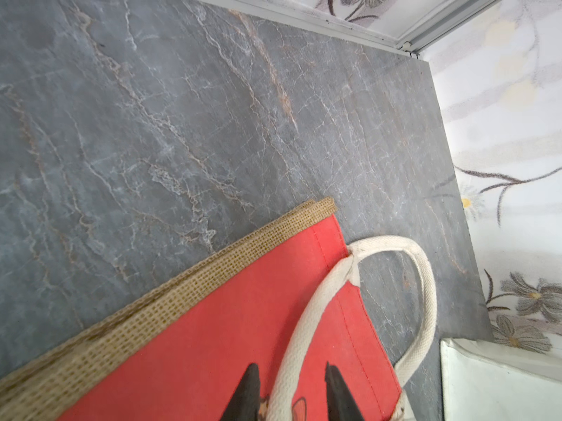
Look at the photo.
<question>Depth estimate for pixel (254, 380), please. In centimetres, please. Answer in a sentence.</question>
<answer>From the lens, pixel (254, 380) is about 8.2 cm away.</answer>
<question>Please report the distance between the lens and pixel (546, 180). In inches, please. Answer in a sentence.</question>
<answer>The range from the camera to pixel (546, 180) is 14.3 in.</answer>
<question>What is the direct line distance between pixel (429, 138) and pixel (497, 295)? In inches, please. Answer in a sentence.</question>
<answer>The real-world distance between pixel (429, 138) and pixel (497, 295) is approximately 13.7 in.</answer>
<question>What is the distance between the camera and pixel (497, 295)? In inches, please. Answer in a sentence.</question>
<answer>Along the camera's viewing axis, pixel (497, 295) is 17.4 in out.</answer>
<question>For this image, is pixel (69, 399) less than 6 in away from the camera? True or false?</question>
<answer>true</answer>
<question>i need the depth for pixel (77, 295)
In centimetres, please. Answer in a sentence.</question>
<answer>The z-distance from the camera to pixel (77, 295) is 10.8 cm.</answer>
